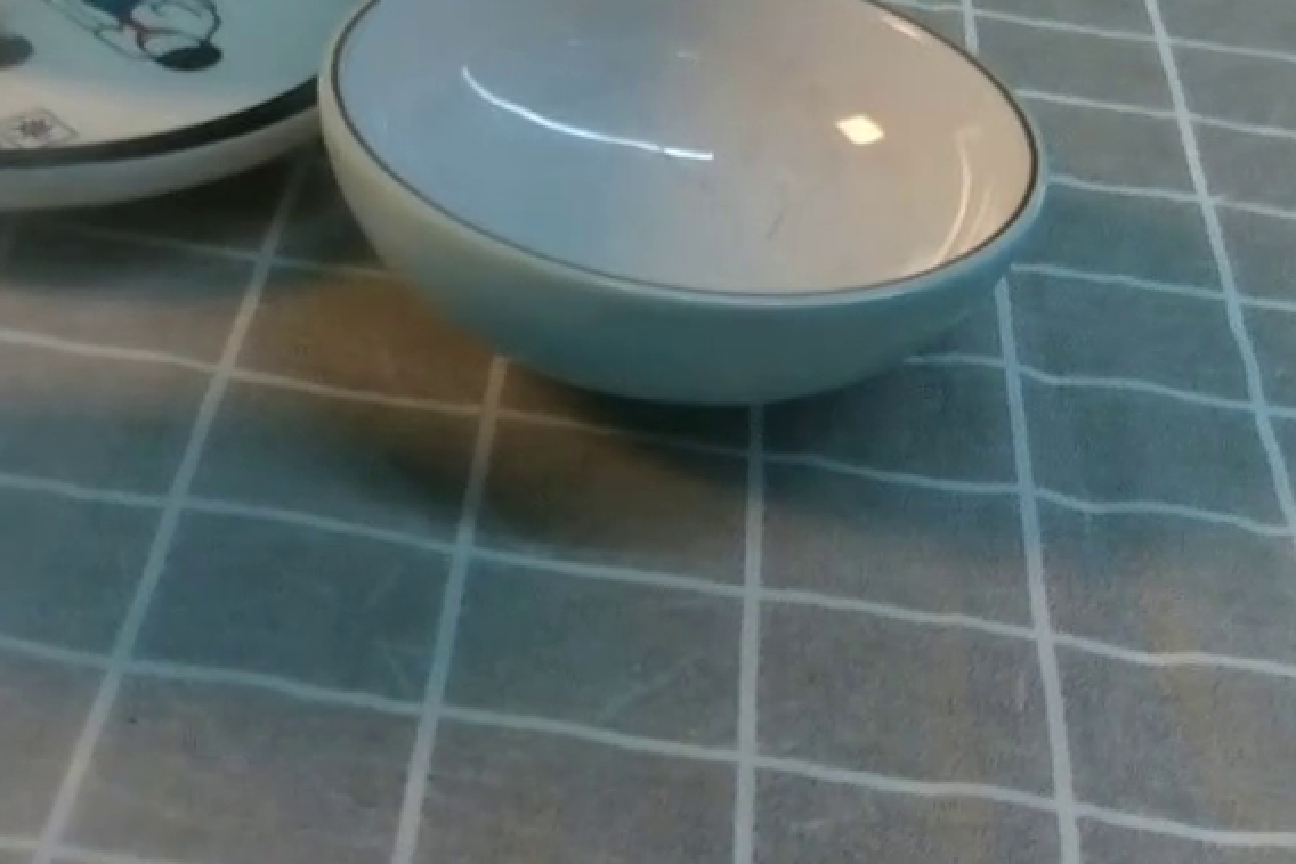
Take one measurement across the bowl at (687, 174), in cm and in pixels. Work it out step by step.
Actual size ≈ 11.9 cm
Opposite edges: (324, 134), (1033, 222)
Size in the image = sqrt((1033 - 324)^2 + (222 - 134)^2) = 714 px
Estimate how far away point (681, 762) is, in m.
0.30
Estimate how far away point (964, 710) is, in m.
0.32
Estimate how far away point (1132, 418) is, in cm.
38.0
